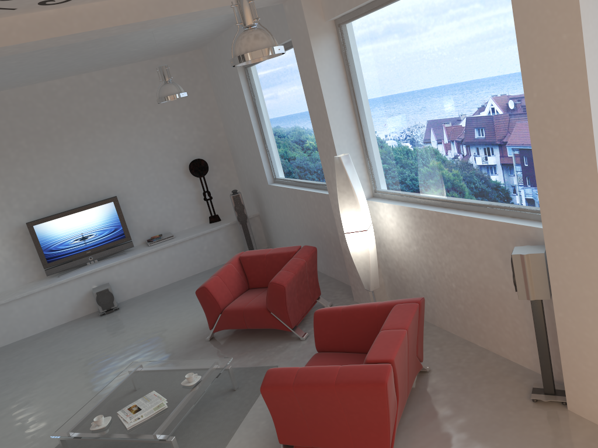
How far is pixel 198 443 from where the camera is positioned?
410 centimetres

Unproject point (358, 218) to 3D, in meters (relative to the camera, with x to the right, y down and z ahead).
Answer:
(0.56, -0.05, 4.85)

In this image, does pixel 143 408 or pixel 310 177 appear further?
pixel 310 177

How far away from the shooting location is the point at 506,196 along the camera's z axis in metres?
3.78

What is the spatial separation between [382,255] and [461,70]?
2256 mm

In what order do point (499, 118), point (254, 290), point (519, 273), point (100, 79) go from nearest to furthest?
point (519, 273), point (499, 118), point (254, 290), point (100, 79)

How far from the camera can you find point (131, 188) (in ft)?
28.0

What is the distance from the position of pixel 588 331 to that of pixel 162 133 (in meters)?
7.18

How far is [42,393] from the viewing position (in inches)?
224

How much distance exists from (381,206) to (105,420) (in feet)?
10.3

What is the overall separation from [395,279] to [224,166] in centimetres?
470

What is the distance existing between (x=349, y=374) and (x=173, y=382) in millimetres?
2010

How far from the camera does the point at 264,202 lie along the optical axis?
837cm

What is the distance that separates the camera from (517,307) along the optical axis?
3.87 m

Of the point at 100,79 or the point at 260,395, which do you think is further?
the point at 100,79

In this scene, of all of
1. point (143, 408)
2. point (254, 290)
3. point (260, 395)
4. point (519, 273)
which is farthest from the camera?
point (254, 290)

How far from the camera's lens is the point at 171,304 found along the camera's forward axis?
7.42 metres

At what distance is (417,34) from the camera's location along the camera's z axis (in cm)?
406

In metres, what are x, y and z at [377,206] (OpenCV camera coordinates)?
(0.79, -0.18, 5.22)

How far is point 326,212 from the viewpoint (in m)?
6.37

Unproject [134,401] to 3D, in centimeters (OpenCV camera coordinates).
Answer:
(-140, 151, 442)

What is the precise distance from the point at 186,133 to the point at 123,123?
40.4 inches

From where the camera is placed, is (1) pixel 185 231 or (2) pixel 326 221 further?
(1) pixel 185 231
